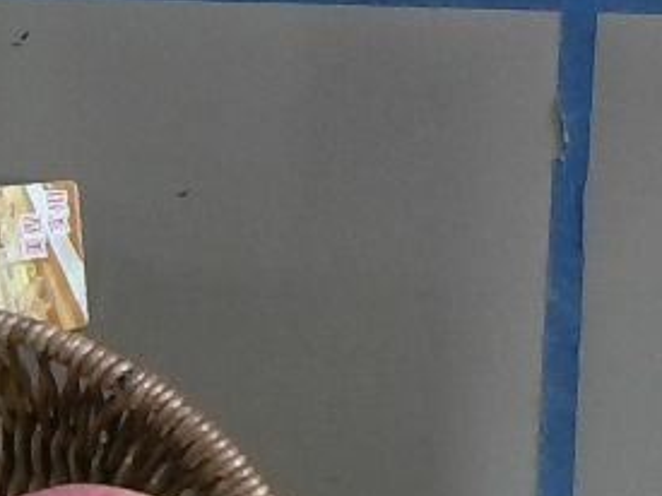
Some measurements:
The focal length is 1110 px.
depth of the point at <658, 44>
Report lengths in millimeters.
Depth: 297 mm.
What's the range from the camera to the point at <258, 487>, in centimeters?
It's 27.9 cm away.
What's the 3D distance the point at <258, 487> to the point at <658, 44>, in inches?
Just about 6.2 in.
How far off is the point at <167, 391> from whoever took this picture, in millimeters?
Its depth is about 283 mm.
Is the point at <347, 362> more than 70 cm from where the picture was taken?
Nope
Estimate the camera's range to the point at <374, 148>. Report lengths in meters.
The camera is 0.314 m from the point at <374, 148>.
